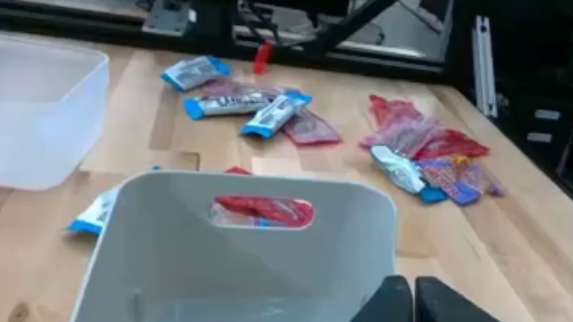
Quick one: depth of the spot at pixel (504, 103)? 777 mm
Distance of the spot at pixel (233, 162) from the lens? 458 mm
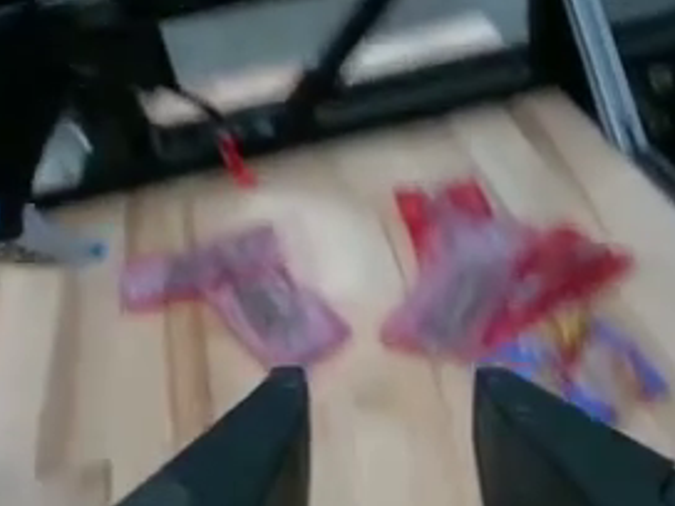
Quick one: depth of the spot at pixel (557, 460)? 77 mm
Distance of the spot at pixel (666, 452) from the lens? 366 mm
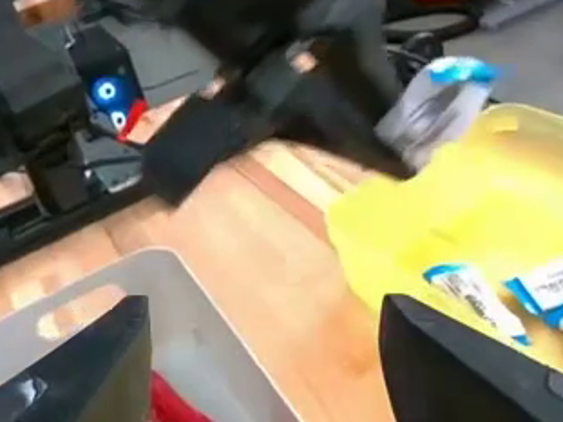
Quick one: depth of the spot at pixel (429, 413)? 90 mm
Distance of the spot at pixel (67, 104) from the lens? 489 mm
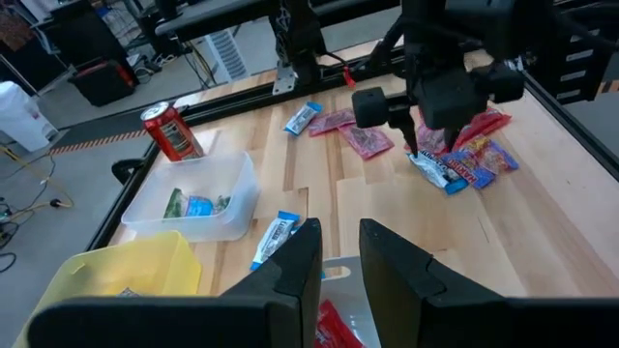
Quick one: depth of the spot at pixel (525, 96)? 480 mm
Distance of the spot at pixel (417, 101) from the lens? 351 mm
